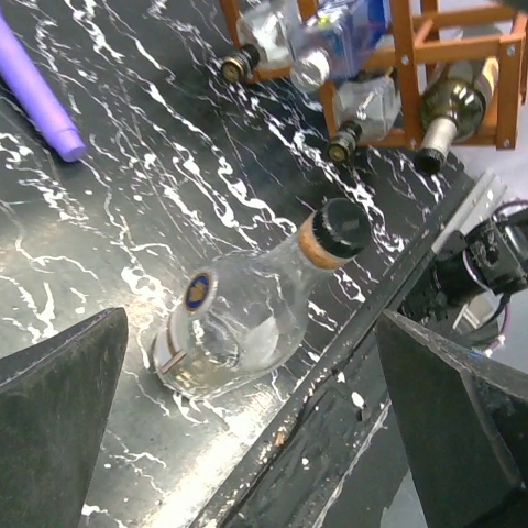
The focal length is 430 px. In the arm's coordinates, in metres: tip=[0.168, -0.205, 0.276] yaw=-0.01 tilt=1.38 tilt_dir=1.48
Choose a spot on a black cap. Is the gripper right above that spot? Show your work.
Black cap: at (342, 230)
Going straight down, the gripper lands at: (129, 422)
Error right in the image: about 0.047 m
Error up in the image: about 0.053 m
Image right, in the arm's axes = (cos(yaw), sin(yaw)) = (cos(-0.01), sin(-0.01)) = (1.000, -0.010)
Image up, in the arm's axes = (-sin(yaw), cos(yaw)) = (0.010, 1.000)
Move = error right * image right + error up * image up = 0.047 * (1.000, -0.010) + 0.053 * (0.010, 1.000) = (0.048, 0.053) m
Target = tip + move = (0.168, -0.205) + (0.048, 0.053) = (0.216, -0.152) m
Length of the move = sqrt(0.048^2 + 0.053^2) = 0.072 m
Lined up (within 0.02 m)? 0.072 >= 0.02, so no
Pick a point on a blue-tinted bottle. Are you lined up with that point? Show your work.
Blue-tinted bottle: at (334, 43)
Going straight down, the gripper lands at: (129, 422)
Error right in the image: about 0.122 m
Error up in the image: about 0.339 m
Image right, in the arm's axes = (cos(yaw), sin(yaw)) = (cos(-0.01), sin(-0.01)) = (1.000, -0.010)
Image up, in the arm's axes = (-sin(yaw), cos(yaw)) = (0.010, 1.000)
Move = error right * image right + error up * image up = 0.122 * (1.000, -0.010) + 0.339 * (0.010, 1.000) = (0.125, 0.338) m
Target = tip + move = (0.168, -0.205) + (0.125, 0.338) = (0.293, 0.133) m
Length of the move = sqrt(0.125^2 + 0.338^2) = 0.360 m
Lined up (within 0.02 m)? 0.360 >= 0.02, so no
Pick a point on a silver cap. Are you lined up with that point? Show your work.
Silver cap: at (310, 68)
Going straight down, the gripper lands at: (129, 422)
Error right in the image: about 0.102 m
Error up in the image: about 0.311 m
Image right, in the arm's axes = (cos(yaw), sin(yaw)) = (cos(-0.01), sin(-0.01)) = (1.000, -0.010)
Image up, in the arm's axes = (-sin(yaw), cos(yaw)) = (0.010, 1.000)
Move = error right * image right + error up * image up = 0.102 * (1.000, -0.010) + 0.311 * (0.010, 1.000) = (0.105, 0.310) m
Target = tip + move = (0.168, -0.205) + (0.105, 0.310) = (0.273, 0.105) m
Length of the move = sqrt(0.105^2 + 0.310^2) = 0.327 m
Lined up (within 0.02 m)? 0.327 >= 0.02, so no
